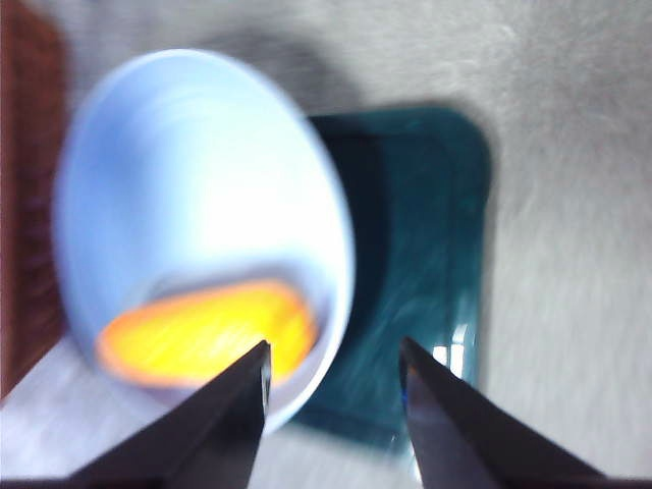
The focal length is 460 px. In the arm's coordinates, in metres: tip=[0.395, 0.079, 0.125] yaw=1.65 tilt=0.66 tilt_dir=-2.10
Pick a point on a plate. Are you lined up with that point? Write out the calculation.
Plate: at (184, 182)
Where the gripper would land if it went straight down: (444, 312)
Gap right in the picture ≈ -0.145 m
Gap up in the picture ≈ 0.061 m
Picture right, in the arm's axes = (cos(yaw), sin(yaw)) = (cos(1.65), sin(1.65)) = (-0.079, 0.997)
Picture up, in the arm's axes = (-sin(yaw), cos(yaw)) = (-0.997, -0.079)
Move = gap right × picture right + gap up × picture up = -0.145 × (-0.079, 0.997) + 0.061 × (-0.997, -0.079) = (-0.049, -0.149) m
Goal = tip + move = (0.395, 0.079) + (-0.049, -0.149) = (0.346, -0.070) m
Distance to move = √((-0.049)² + (-0.149)²) = 0.157 m
Lined up (within 0.02 m)? 0.157 ≥ 0.02, so no
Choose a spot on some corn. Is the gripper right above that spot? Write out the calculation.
Corn: at (204, 331)
Where the gripper would land if it went straight down: (444, 312)
Gap right in the picture ≈ -0.093 m
Gap up in the picture ≈ -0.012 m
Picture right, in the arm's axes = (cos(yaw), sin(yaw)) = (cos(1.65), sin(1.65)) = (-0.079, 0.997)
Picture up, in the arm's axes = (-sin(yaw), cos(yaw)) = (-0.997, -0.079)
Move = gap right × picture right + gap up × picture up = -0.093 × (-0.079, 0.997) + (-0.012) × (-0.997, -0.079) = (0.019, -0.092) m
Goal = tip + move = (0.395, 0.079) + (0.019, -0.092) = (0.414, -0.013) m
Distance to move = √(0.019² + (-0.092)²) = 0.094 m
Lined up (within 0.02 m)? 0.094 ≥ 0.02, so no
